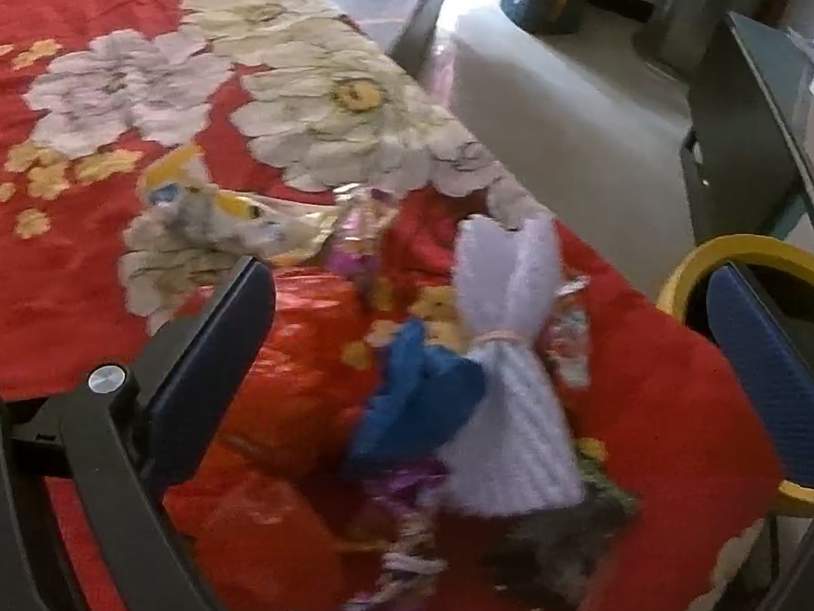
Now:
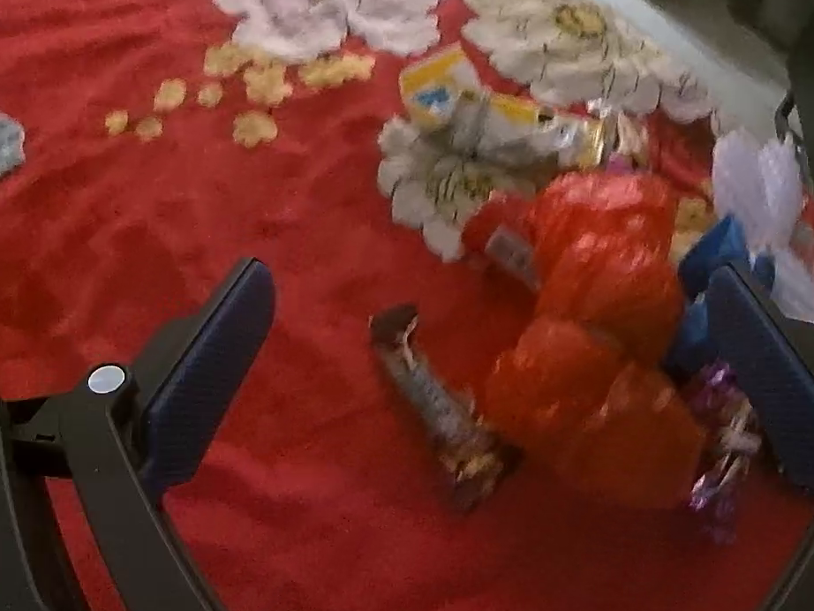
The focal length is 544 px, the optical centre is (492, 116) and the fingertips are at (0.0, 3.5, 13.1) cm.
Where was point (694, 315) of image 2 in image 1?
[367, 422]
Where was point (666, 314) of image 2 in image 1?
[305, 426]
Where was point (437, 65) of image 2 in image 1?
[173, 161]
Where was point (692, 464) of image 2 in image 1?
[329, 581]
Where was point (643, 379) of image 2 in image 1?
[264, 493]
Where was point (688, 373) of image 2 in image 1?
[352, 484]
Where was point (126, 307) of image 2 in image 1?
out of view
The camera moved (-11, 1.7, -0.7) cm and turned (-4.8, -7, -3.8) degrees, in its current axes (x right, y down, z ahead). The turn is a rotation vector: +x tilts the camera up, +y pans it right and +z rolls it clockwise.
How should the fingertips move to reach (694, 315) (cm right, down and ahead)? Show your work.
Same point in image 1: (367, 422)
Lens distortion: too large to triangulate
Depth by eye ≈ 19.2 cm
Right of the camera ≈ 7.9 cm
Down from the camera ≈ 7.8 cm
From the fingertips = (right, down, depth) - fingertips = (7.9, 7.8, 19.2) - (0.0, 3.5, 13.1) = (7.9, 4.3, 6.1) cm
Between the fingers? no
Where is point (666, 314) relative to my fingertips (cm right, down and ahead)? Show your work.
Same point in image 1: (305, 426)
Lens distortion: too large to triangulate
Depth by eye ≈ 17.1 cm
Right of the camera ≈ 6.0 cm
Down from the camera ≈ 6.8 cm
From the fingertips = (right, down, depth) - fingertips = (6.0, 6.8, 17.1) - (0.0, 3.5, 13.1) = (6.0, 3.3, 4.0) cm
Between the fingers? no
